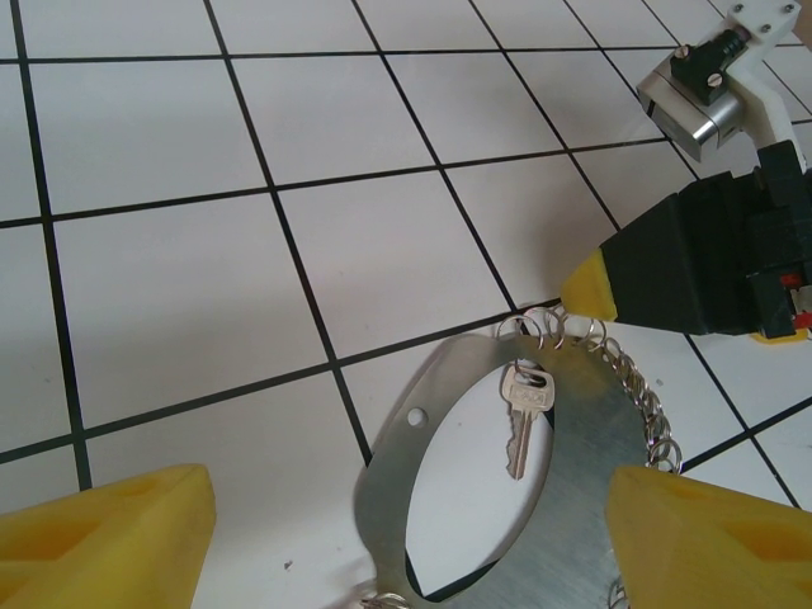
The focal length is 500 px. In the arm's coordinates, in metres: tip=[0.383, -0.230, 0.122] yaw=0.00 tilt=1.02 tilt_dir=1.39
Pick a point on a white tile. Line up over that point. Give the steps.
White tile: pixel (187, 307)
Spot straight below the gripper: (323, 546)
Offset right in the image ≈ -0.067 m
Offset up in the image ≈ 0.092 m
Image right, in the arm's axes = (cos(yaw), sin(yaw)) = (cos(0.00), sin(0.00)) = (1.000, 0.000)
Image up, in the arm's axes = (-sin(yaw), cos(yaw)) = (0.000, 1.000)
Move = offset right × image right + offset up × image up = -0.067 × (1.000, 0.000) + 0.092 × (0.000, 1.000) = (-0.067, 0.092) m
Target = tip + move = (0.383, -0.230) + (-0.067, 0.092) = (0.316, -0.138) m
Length of the move = √((-0.067)² + 0.092²) = 0.114 m
Already lined up (within 0.02 m)? 0.114 ≥ 0.02, so no
